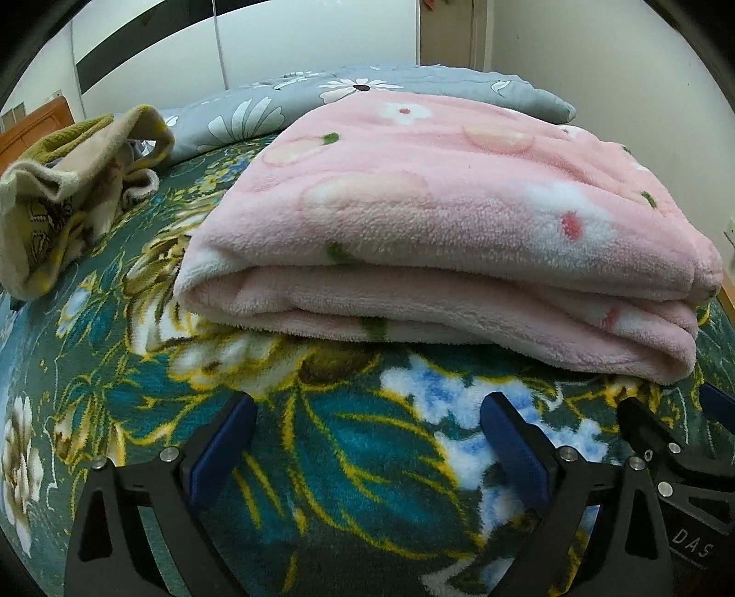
1. camera to the spot at pixel (193, 308) distance pls
Report lengths in centimetres. Number only.
11.3
2. Say the depth of the spot at pixel (305, 109). Report lengths in centimetres. Number only.
31.2
3. What distance is the spot at pixel (212, 317) from the camera at (centimetres)? Number only.
11.9
